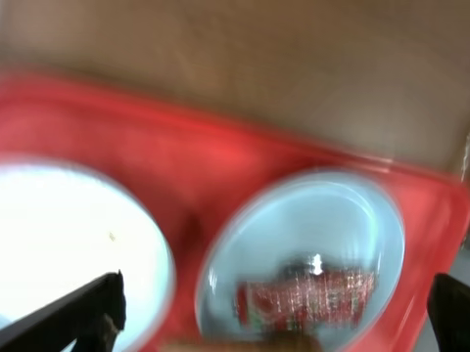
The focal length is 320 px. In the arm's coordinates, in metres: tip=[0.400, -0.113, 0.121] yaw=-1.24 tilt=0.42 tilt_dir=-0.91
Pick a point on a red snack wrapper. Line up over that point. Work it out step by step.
Red snack wrapper: pixel (294, 303)
Where the gripper would land: (200, 169)
Error right in the picture ≈ 0.065 m
Error up in the picture ≈ -0.119 m
Picture right, in the arm's axes = (cos(yaw), sin(yaw)) = (cos(-1.24), sin(-1.24)) = (0.325, -0.946)
Picture up, in the arm's axes = (-sin(yaw), cos(yaw)) = (0.946, 0.325)
Move = error right × picture right + error up × picture up = 0.065 × (0.325, -0.946) + (-0.119) × (0.946, 0.325) = (-0.091, -0.100) m
New position = tip + move = (0.400, -0.113) + (-0.091, -0.100) = (0.309, -0.213) m
Distance to move = √((-0.091)² + (-0.100)²) = 0.135 m
Lined up before moving (within 0.02 m)? 0.135 ≥ 0.02, so no
